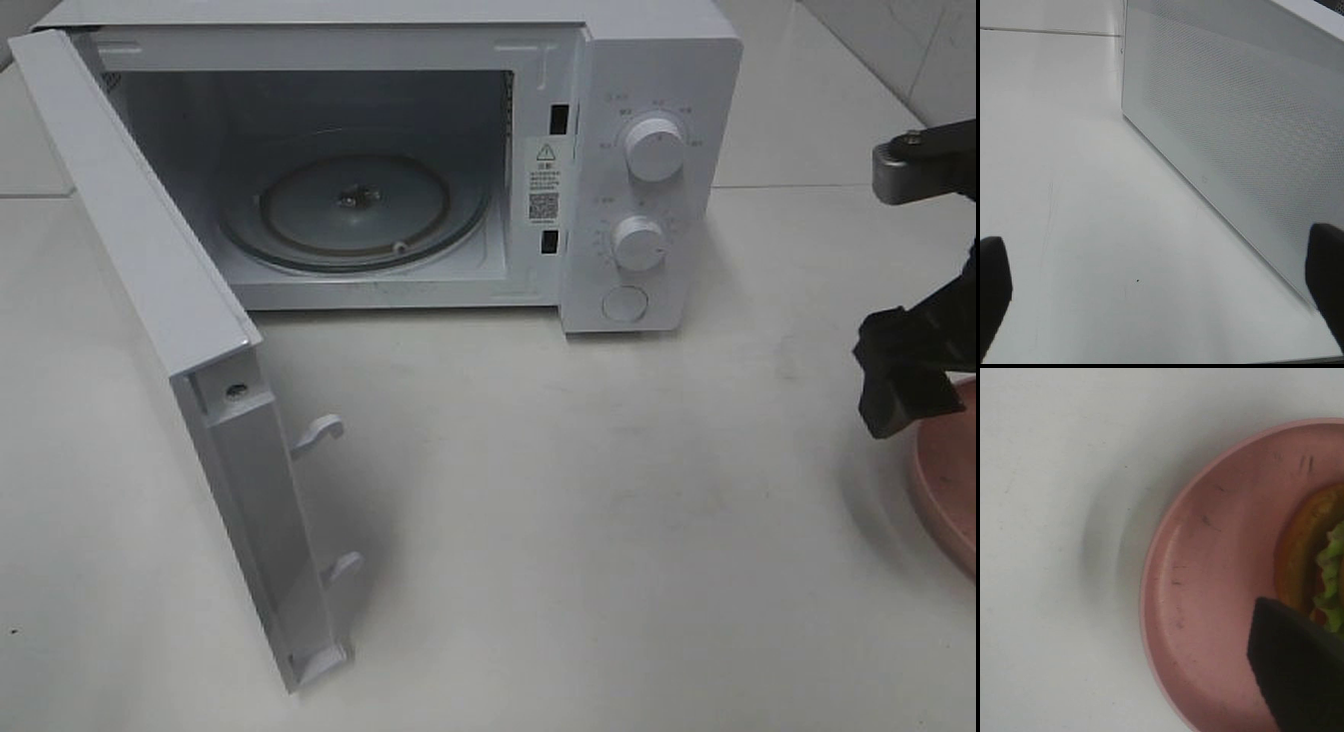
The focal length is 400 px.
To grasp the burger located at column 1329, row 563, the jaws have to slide right.
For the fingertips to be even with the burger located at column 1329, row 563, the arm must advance 3 inches.
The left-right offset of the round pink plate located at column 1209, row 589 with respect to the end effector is 2 inches to the right.
